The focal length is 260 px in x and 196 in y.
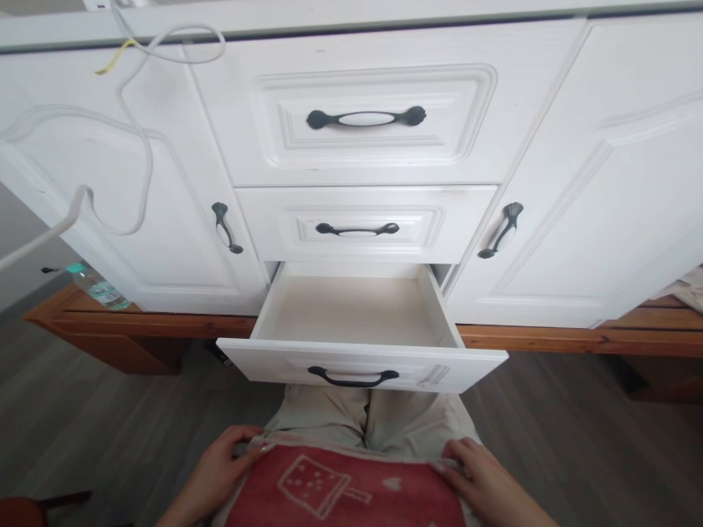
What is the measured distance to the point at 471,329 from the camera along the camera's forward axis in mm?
726

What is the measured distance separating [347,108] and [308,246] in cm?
40.6

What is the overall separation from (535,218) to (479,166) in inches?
6.38

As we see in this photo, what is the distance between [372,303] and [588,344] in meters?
0.601

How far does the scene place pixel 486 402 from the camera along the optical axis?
1.014 meters

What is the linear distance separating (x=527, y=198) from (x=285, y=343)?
1.498 ft

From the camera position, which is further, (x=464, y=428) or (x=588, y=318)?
(x=588, y=318)

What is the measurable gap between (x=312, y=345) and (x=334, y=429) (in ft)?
0.717

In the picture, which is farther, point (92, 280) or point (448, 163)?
point (92, 280)

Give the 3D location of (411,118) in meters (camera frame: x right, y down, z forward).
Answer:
(0.067, -0.220, 0.301)

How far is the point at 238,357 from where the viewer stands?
0.404 m

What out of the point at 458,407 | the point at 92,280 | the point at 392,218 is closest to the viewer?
the point at 392,218

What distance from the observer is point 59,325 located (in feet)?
2.376

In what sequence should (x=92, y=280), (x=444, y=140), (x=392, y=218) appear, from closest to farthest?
(x=444, y=140) < (x=392, y=218) < (x=92, y=280)

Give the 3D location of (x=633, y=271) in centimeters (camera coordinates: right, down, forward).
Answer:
(53.6, 1.9, 56.1)

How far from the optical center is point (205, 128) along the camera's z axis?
1.034 ft

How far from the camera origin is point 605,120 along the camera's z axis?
1.077ft

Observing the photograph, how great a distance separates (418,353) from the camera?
0.379 metres

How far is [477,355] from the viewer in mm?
375

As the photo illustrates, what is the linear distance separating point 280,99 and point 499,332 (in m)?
0.809

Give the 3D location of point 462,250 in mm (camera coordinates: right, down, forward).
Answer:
(200, -31, 500)

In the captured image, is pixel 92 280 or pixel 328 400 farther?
pixel 92 280

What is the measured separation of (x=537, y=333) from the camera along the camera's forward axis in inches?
29.19
